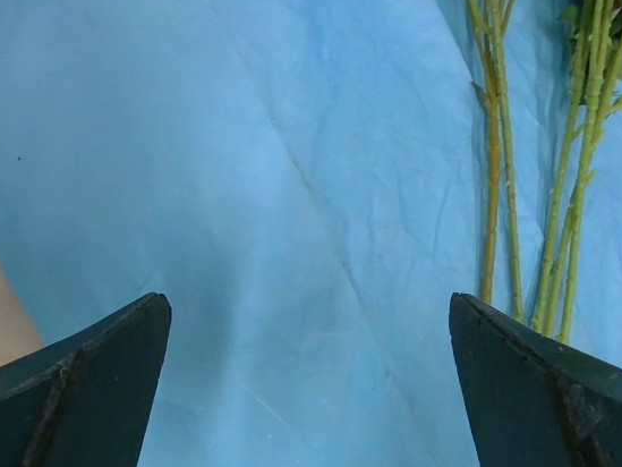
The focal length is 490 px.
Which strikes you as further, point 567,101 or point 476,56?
point 567,101

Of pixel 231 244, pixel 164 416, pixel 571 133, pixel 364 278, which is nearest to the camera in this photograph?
pixel 164 416

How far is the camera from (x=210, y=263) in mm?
228

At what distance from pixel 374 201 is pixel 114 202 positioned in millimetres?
130

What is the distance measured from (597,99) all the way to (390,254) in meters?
0.171

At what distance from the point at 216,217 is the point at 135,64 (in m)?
0.080

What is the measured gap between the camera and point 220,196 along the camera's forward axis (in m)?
0.234

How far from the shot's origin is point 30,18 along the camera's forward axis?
213 millimetres

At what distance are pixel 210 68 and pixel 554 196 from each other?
22.1 centimetres

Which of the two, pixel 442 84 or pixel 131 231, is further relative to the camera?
pixel 442 84

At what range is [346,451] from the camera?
24.0 cm

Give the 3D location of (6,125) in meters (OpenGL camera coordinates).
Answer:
(-0.128, 0.046, -0.204)

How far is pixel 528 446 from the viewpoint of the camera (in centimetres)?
9.5

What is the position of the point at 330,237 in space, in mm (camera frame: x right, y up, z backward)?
(10, -2, -252)

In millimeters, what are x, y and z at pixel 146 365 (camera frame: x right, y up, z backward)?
(-44, -35, -128)

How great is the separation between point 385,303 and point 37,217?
0.557 feet

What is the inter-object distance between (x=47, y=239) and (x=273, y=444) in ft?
0.448

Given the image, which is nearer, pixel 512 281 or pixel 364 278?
pixel 364 278

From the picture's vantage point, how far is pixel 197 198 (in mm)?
230

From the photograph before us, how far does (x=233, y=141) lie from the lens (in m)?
0.240

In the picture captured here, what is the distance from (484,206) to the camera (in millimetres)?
288

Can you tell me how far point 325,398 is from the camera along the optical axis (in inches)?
9.46

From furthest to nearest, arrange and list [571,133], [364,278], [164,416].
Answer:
1. [571,133]
2. [364,278]
3. [164,416]
